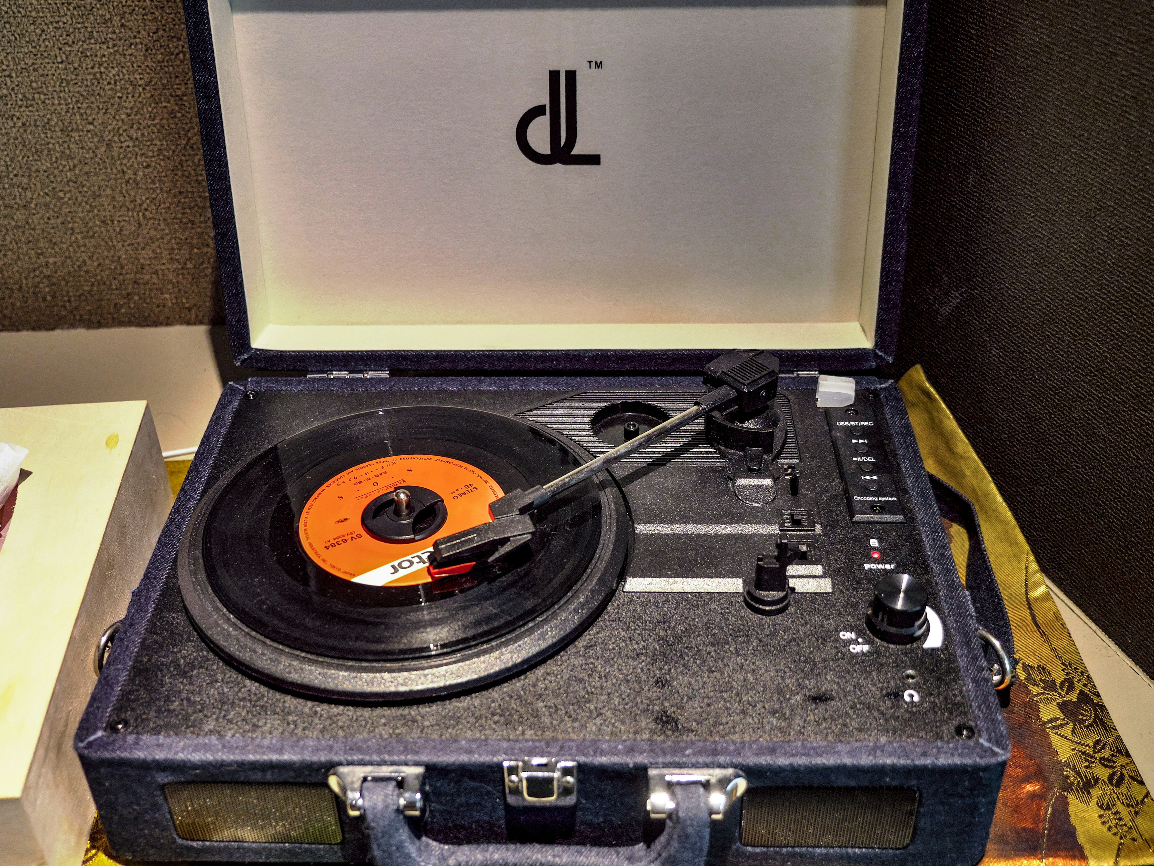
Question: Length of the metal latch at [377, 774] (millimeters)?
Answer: 34

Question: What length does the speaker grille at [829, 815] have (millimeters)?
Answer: 67

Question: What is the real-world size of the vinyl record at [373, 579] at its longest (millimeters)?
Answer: 187

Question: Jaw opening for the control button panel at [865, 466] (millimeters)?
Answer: 23

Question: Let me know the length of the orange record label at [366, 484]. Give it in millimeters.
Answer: 88

